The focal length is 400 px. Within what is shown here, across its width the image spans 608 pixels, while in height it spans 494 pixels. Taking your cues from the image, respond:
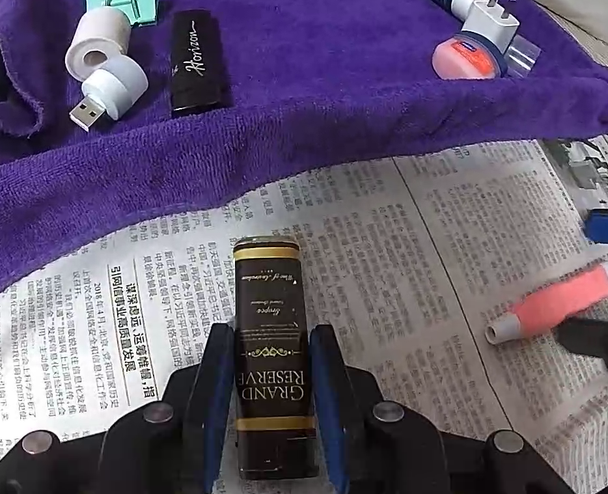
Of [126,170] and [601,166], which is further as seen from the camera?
[601,166]

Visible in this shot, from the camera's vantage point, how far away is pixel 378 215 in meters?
0.156

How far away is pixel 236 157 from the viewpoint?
13.3 cm

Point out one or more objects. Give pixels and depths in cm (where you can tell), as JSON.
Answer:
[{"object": "pink tube", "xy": [556, 303], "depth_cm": 13.8}, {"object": "tape roll", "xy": [95, 42], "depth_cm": 14.3}, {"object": "green binder clip", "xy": [121, 0]}, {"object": "pink tin", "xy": [465, 56], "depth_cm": 17.8}, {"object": "newspaper", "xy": [440, 252], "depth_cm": 15.3}, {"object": "USB light", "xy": [110, 92], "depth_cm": 14.0}]

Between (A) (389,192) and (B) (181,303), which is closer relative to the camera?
(B) (181,303)

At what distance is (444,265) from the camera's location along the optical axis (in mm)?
150

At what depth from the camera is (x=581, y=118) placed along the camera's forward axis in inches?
7.35

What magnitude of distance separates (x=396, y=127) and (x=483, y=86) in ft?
0.152

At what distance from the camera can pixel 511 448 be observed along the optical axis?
6.6cm

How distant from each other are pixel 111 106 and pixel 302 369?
125 millimetres

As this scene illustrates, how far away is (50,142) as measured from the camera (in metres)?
0.141

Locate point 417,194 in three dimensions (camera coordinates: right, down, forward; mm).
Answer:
(48, -22, 164)

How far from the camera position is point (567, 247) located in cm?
16.5

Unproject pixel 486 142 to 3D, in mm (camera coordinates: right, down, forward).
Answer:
(93, -52, 183)

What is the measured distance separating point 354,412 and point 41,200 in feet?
0.373

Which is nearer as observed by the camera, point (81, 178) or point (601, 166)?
point (81, 178)

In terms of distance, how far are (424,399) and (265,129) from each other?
0.106 meters

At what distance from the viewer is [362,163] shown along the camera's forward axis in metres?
0.166
